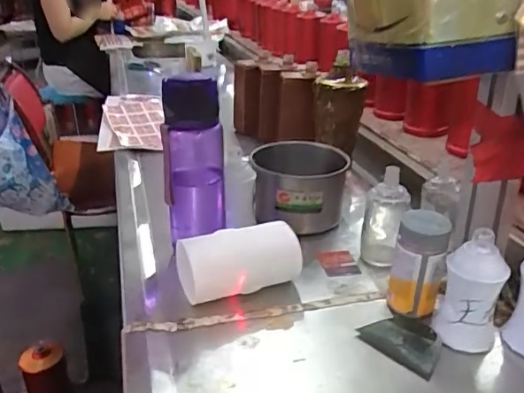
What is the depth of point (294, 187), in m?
0.725
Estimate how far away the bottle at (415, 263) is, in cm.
55.6
